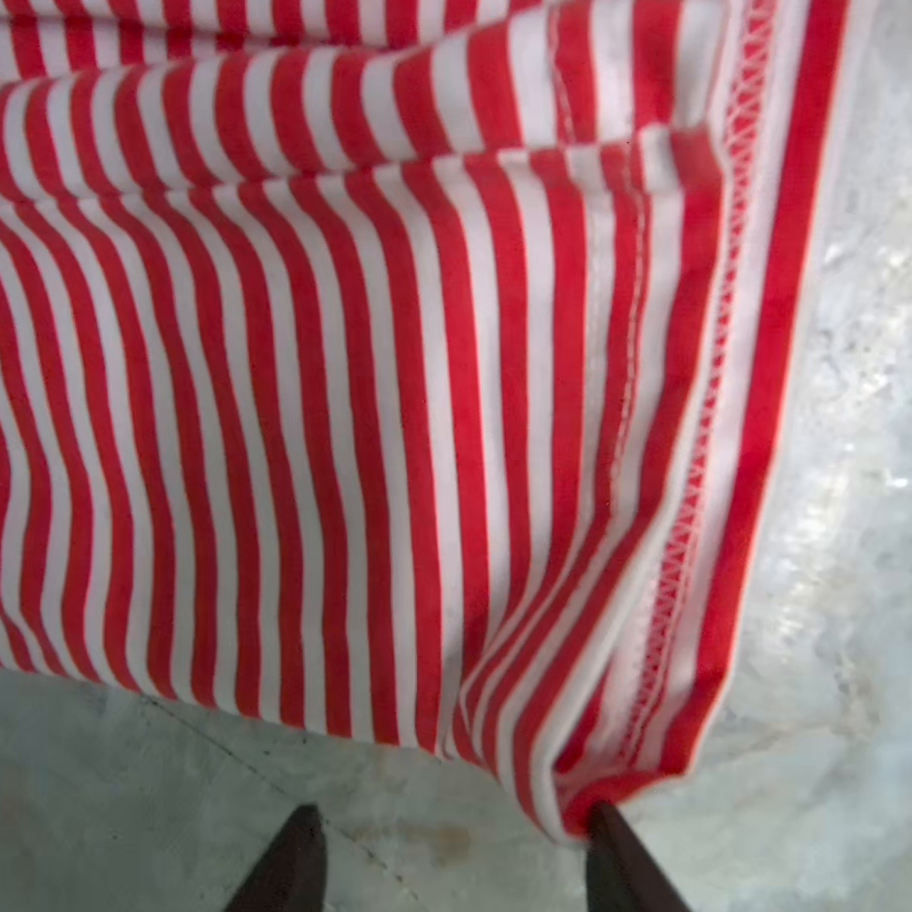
To be in line with the striped cloth seen at column 182, row 282, the fingertips should slide five centimetres left.
Along the gripper's pointing direction, the striped cloth seen at column 182, row 282 lies ahead of the fingertips by five centimetres.
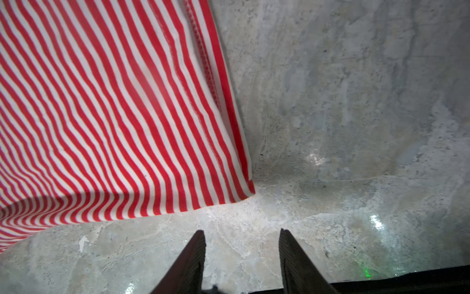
To be in line with the striped cloth seen at column 123, row 139, the fingertips should slide nine centimetres left.
Along the gripper's pointing direction, the striped cloth seen at column 123, row 139 lies ahead of the fingertips by five centimetres.
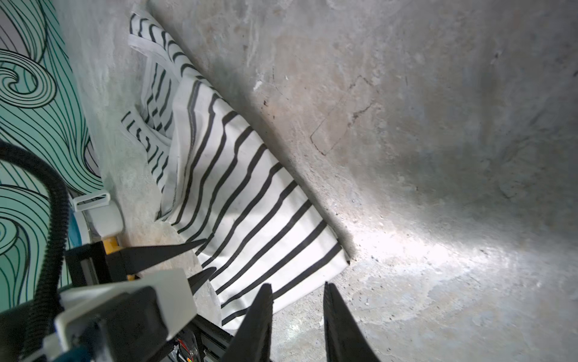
To be in line with the striped cloth seen at column 233, row 200, the fingertips should slide six centimetres left.
Along the gripper's pointing direction, the striped cloth seen at column 233, row 200 lies ahead of the fingertips by twelve centimetres.
